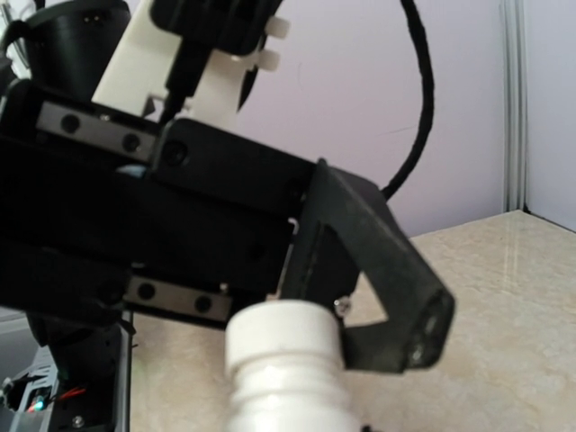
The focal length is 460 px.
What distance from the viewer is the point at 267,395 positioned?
0.082 metres

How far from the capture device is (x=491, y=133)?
0.818m

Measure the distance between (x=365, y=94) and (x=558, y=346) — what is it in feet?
1.540

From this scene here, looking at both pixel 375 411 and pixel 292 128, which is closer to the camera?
pixel 375 411

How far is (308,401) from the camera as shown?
0.081m

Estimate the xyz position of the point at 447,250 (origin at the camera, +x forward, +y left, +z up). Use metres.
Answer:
(0.700, -0.259, -0.054)

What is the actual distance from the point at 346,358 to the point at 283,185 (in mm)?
62

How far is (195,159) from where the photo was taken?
0.441 feet

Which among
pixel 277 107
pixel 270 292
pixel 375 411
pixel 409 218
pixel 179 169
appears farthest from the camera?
pixel 409 218

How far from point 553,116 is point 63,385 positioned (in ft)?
2.790

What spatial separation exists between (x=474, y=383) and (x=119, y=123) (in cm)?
41.2

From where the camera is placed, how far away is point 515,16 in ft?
2.414

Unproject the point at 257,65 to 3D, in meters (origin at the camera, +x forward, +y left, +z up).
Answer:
(0.159, 0.009, 0.054)

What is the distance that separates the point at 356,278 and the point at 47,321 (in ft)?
1.281

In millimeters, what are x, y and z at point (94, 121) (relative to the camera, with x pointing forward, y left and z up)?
(137, 59, 30)

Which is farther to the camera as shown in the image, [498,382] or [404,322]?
[498,382]

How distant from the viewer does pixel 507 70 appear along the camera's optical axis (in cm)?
77.9

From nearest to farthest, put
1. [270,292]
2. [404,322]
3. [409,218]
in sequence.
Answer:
[404,322]
[270,292]
[409,218]

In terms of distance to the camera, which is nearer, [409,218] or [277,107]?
[277,107]

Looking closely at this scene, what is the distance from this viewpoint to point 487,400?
0.392m

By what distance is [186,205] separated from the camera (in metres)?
0.138

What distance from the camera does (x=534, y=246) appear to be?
0.669 metres

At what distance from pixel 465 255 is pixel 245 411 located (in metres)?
0.662
